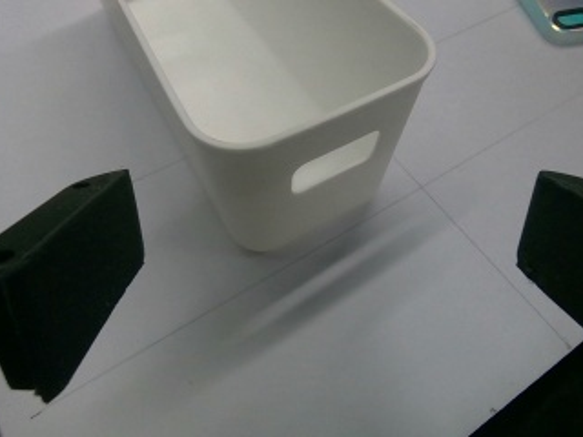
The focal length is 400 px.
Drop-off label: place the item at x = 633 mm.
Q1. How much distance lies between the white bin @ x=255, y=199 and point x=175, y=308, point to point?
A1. 80 mm

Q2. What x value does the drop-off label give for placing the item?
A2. The label gives an x value of 633 mm.

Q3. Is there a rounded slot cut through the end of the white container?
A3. Yes, there is a rounded slot cut through its end.

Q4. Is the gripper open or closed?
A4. It is open

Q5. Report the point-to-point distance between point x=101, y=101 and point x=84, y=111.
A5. 13 mm

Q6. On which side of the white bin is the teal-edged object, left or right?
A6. Right

